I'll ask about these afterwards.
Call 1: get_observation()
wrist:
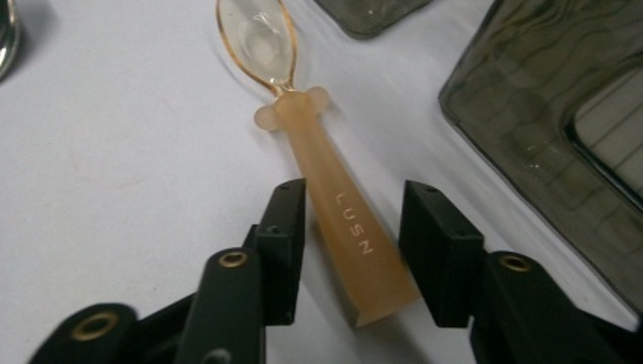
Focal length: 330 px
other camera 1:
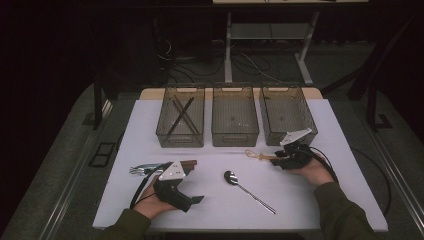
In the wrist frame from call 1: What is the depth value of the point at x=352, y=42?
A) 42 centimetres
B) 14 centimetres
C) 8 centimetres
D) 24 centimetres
B
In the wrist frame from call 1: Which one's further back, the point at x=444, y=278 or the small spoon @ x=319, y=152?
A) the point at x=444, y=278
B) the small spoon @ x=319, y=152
B
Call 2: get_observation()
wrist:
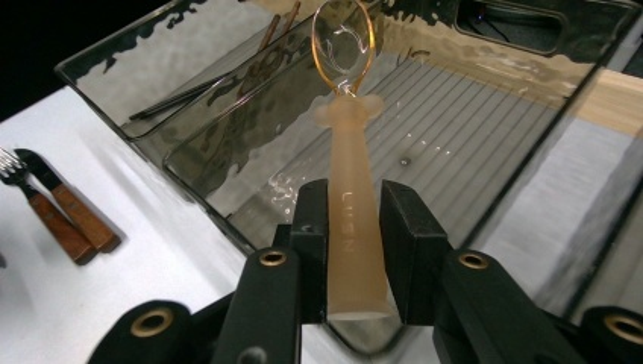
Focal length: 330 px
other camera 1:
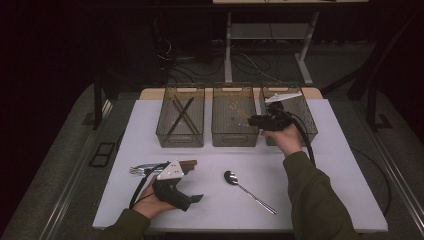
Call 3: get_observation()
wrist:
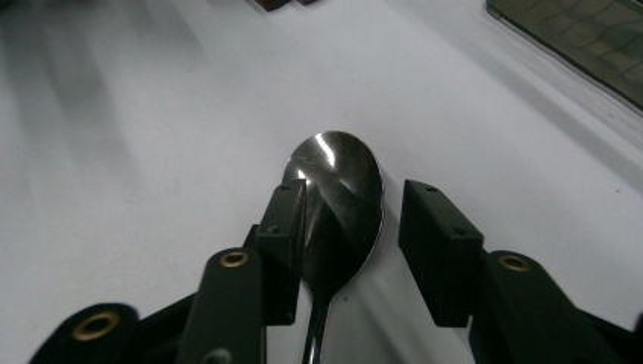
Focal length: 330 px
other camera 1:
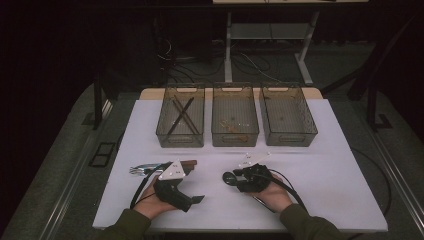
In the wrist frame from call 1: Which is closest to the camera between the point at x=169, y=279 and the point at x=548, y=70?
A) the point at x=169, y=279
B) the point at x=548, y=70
B
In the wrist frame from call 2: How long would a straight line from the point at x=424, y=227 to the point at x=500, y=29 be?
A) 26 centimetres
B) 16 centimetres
A
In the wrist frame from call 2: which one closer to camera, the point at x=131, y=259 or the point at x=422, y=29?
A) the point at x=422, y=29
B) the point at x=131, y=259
B
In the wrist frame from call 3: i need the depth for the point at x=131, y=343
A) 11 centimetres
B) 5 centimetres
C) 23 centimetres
B
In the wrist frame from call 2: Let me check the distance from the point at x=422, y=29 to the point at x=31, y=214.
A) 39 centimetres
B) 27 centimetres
A
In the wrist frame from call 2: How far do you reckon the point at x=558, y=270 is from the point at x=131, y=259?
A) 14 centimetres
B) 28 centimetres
B
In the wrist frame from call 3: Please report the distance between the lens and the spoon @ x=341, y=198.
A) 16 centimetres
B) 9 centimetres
B
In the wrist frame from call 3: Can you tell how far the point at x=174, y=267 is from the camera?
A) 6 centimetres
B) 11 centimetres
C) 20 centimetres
B
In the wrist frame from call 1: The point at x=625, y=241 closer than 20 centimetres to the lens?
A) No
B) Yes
B
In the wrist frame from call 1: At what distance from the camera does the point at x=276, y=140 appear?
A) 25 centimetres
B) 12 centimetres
B
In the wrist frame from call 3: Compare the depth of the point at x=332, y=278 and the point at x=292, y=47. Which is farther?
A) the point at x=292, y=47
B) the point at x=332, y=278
A
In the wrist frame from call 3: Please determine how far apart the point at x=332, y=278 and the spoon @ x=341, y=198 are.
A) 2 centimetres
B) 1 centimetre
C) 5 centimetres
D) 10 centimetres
A
